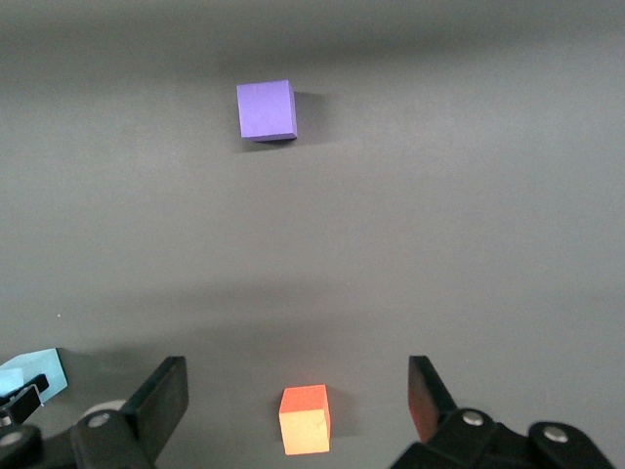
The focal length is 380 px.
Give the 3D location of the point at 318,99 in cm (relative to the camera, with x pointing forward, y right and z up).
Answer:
(48.7, 0.5, 17.7)

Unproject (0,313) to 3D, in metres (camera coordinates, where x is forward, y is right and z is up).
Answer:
(0.559, -0.470, -0.115)

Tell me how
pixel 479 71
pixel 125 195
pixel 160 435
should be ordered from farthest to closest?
pixel 125 195 > pixel 479 71 > pixel 160 435

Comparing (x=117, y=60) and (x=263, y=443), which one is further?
(x=263, y=443)

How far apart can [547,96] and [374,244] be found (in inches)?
11.26

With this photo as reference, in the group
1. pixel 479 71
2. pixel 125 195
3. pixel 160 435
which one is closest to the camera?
pixel 160 435

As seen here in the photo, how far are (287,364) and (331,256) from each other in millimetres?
173

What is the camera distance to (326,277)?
523mm

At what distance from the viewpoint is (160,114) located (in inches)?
19.71

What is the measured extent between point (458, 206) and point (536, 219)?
0.104 metres

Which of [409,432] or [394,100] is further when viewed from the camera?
[409,432]

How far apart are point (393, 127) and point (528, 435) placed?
433 millimetres

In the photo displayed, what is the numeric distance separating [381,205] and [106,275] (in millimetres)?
401

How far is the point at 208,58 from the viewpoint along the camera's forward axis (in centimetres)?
48.6

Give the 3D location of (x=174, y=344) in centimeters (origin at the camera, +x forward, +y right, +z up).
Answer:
(55.1, -20.6, -15.9)

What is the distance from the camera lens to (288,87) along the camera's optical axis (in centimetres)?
43.4

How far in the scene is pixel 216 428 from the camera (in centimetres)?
57.0

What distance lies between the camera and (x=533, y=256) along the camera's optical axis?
0.503 m

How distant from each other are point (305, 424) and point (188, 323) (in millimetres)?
214

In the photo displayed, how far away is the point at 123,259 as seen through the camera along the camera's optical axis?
53.5cm

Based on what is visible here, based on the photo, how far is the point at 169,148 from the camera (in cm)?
50.7

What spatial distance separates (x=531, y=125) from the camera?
1.566 ft

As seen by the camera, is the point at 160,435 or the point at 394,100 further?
the point at 394,100
